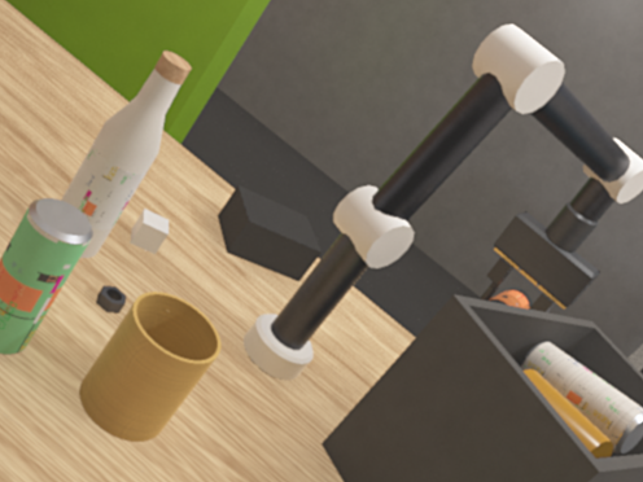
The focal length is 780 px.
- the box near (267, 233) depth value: 101.2 centimeters
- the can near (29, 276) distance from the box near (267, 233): 44.5 centimeters
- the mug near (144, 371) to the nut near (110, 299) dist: 17.0 centimeters
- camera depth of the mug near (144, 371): 61.5 centimeters
